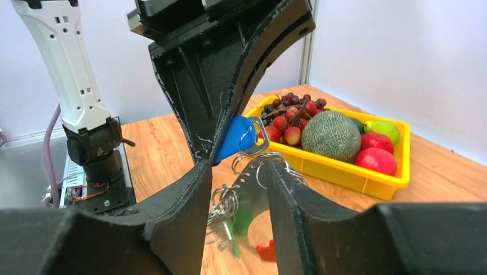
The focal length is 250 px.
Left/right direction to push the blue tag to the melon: right.
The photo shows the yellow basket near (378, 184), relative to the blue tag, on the right.
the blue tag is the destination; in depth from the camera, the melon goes closer
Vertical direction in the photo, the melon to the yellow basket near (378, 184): down.
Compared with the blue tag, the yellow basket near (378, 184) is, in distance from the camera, farther.
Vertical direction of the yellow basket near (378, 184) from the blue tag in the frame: down
